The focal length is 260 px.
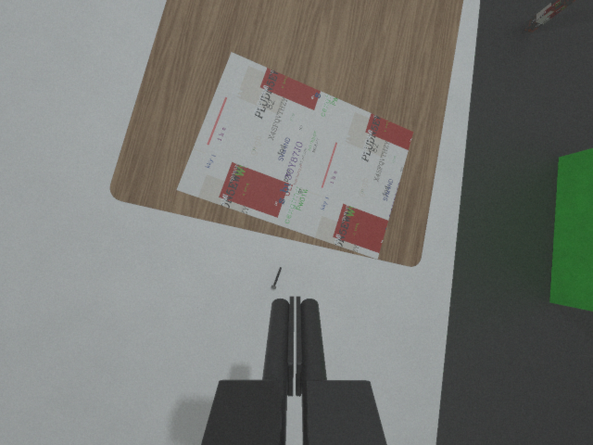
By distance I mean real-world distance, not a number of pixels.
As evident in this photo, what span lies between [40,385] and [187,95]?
39.1cm

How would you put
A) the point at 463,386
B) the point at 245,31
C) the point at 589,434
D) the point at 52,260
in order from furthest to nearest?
the point at 589,434, the point at 463,386, the point at 245,31, the point at 52,260

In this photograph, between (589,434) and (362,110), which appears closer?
(362,110)

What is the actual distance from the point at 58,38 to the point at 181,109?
0.17 meters

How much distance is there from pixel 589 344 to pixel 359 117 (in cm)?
177.2

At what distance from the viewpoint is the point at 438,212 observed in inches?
15.96

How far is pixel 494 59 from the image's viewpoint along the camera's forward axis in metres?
1.28

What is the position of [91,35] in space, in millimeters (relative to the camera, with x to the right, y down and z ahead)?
(-265, -241, 332)

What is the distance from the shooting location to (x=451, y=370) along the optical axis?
3.675ft

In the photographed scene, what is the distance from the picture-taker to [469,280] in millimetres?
1167

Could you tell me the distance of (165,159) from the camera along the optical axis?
1.107ft

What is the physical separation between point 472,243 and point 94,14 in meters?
1.42

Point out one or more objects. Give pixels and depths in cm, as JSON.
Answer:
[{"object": "bolt", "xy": [277, 276], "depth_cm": 34.9}]

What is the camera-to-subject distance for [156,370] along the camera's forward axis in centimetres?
31.9

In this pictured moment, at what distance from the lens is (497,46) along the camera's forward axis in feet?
4.23

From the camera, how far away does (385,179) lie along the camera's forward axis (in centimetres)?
39.2

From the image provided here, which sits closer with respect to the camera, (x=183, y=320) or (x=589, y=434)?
(x=183, y=320)

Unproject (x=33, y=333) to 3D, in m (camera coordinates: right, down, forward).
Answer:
(-0.305, 0.129, 0.299)
